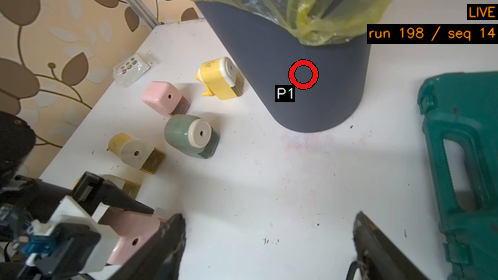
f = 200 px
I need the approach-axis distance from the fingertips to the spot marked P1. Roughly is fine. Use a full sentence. Only counting the approach direction, the spot marked P1 is forward of the fingertip plane by 16 cm.
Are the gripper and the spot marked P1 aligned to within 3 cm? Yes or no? No
